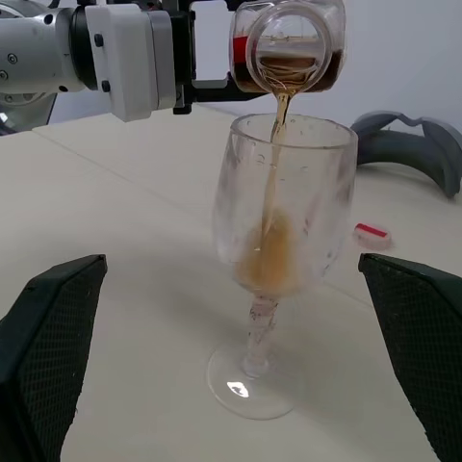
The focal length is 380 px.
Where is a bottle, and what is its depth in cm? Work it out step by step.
Pixel: (287, 42)
Edges: (230, 47), (344, 47)
Apparent span = 344 − 230 = 114 px
Physical span ≈ 4.8 cm
Depth = focal length × physical span / apparent span = 380 × 4.8 / 114 = 16.0 cm
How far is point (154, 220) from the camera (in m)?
0.44
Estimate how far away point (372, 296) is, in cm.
9.9
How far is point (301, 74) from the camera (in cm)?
16.4
